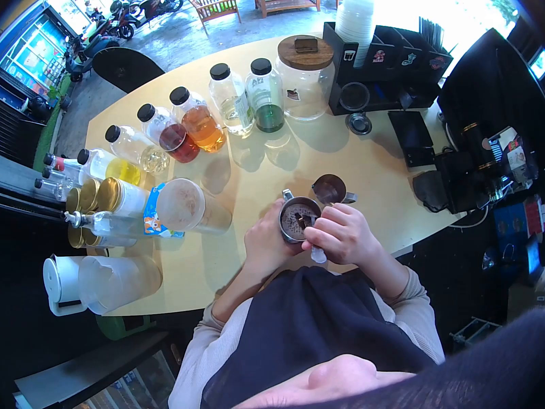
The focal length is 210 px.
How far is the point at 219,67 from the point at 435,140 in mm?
654

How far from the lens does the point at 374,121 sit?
0.55 metres

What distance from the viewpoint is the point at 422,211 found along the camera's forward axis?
495mm

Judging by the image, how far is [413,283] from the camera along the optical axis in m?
0.32

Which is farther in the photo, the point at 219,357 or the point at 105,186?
the point at 105,186

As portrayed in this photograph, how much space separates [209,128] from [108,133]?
253mm

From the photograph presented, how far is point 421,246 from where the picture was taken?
1.35 meters

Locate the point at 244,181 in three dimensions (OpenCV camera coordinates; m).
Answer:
(-0.072, -0.060, 0.540)

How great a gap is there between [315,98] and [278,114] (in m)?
0.14

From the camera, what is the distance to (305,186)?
0.53 meters

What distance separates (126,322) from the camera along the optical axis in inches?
41.30

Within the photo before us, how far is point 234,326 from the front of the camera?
0.849 feet

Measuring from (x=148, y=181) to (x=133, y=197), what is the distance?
0.13 m

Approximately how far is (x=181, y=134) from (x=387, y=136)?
22.65 inches

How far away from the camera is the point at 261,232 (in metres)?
0.37

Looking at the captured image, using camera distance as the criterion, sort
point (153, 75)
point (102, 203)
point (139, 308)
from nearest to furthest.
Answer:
1. point (102, 203)
2. point (139, 308)
3. point (153, 75)

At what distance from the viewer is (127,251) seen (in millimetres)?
537

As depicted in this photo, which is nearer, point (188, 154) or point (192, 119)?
point (192, 119)

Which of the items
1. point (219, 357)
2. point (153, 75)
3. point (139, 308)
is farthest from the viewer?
point (153, 75)

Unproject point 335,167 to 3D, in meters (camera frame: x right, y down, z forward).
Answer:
(0.169, -0.100, 0.539)

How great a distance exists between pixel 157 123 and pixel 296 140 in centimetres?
37.1

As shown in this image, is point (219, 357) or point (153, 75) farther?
point (153, 75)

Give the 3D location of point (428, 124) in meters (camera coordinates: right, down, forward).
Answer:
(0.520, -0.271, 0.514)
